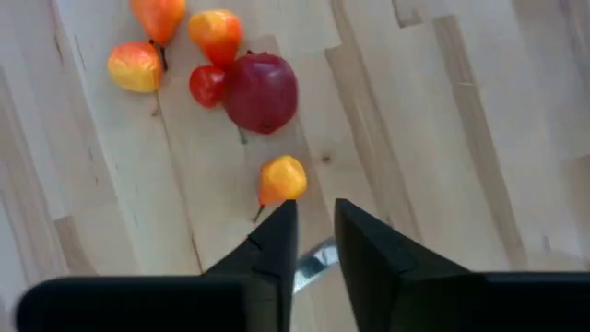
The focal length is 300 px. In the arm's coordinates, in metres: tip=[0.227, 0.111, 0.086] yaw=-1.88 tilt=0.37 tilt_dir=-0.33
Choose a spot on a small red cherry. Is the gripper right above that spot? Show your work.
Small red cherry: at (206, 83)
Spot straight below the gripper: (308, 193)
Gap right in the picture: about -0.063 m
Gap up in the picture: about 0.069 m
Picture right, in the arm's axes = (cos(yaw), sin(yaw)) = (cos(-1.88), sin(-1.88)) = (-0.304, -0.953)
Picture up, in the arm's axes = (-sin(yaw), cos(yaw)) = (0.953, -0.304)
Move = gap right * picture right + gap up * picture up = -0.063 * (-0.304, -0.953) + 0.069 * (0.953, -0.304) = (0.085, 0.039) m
Target = tip + move = (0.227, 0.111) + (0.085, 0.039) = (0.312, 0.150) m
Length of the move = sqrt(0.085^2 + 0.039^2) = 0.094 m
Lined up (within 0.02 m)? 0.094 >= 0.02, so no
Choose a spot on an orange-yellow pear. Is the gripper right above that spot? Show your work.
Orange-yellow pear: at (280, 180)
Spot straight below the gripper: (308, 193)
Gap right in the picture: about -0.018 m
Gap up in the picture: about 0.010 m
Picture right, in the arm's axes = (cos(yaw), sin(yaw)) = (cos(-1.88), sin(-1.88)) = (-0.304, -0.953)
Picture up, in the arm's axes = (-sin(yaw), cos(yaw)) = (0.953, -0.304)
Move = gap right * picture right + gap up * picture up = -0.018 * (-0.304, -0.953) + 0.010 * (0.953, -0.304) = (0.015, 0.014) m
Target = tip + move = (0.227, 0.111) + (0.015, 0.014) = (0.242, 0.125) m
Length of the move = sqrt(0.015^2 + 0.014^2) = 0.021 m
Lined up (within 0.02 m)? 0.021 >= 0.02, so no
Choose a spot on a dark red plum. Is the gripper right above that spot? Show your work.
Dark red plum: at (261, 90)
Spot straight below the gripper: (308, 193)
Gap right in the picture: about -0.028 m
Gap up in the picture: about 0.059 m
Picture right, in the arm's axes = (cos(yaw), sin(yaw)) = (cos(-1.88), sin(-1.88)) = (-0.304, -0.953)
Picture up, in the arm's axes = (-sin(yaw), cos(yaw)) = (0.953, -0.304)
Move = gap right * picture right + gap up * picture up = -0.028 * (-0.304, -0.953) + 0.059 * (0.953, -0.304) = (0.065, 0.009) m
Target = tip + move = (0.227, 0.111) + (0.065, 0.009) = (0.292, 0.120) m
Length of the move = sqrt(0.065^2 + 0.009^2) = 0.066 m
Lined up (within 0.02 m)? 0.066 >= 0.02, so no
